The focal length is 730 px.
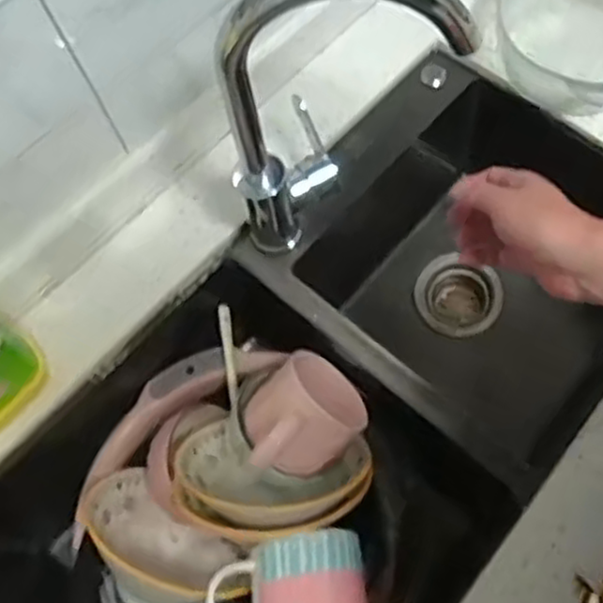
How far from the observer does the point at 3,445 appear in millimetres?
680

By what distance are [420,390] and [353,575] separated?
0.161 m

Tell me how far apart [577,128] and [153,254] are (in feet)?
1.521

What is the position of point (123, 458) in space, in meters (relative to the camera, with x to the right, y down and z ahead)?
(-0.169, 0.149, 0.762)

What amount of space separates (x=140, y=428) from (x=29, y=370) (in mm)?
161

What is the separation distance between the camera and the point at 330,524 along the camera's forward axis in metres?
0.641

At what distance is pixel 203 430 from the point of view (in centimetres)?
75.5

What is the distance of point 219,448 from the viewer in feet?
2.446

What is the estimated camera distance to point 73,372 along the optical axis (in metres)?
0.704

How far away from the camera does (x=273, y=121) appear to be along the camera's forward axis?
2.567 feet

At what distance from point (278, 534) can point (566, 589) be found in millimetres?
236

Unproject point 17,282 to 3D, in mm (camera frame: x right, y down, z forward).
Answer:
(-251, -21, 694)

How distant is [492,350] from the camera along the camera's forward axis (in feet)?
2.584

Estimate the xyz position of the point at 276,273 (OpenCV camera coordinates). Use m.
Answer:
(-0.022, -0.030, 0.725)

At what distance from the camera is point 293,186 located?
2.248 ft

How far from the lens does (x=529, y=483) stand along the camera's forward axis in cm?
63.0

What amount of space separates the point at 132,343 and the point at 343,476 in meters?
0.244
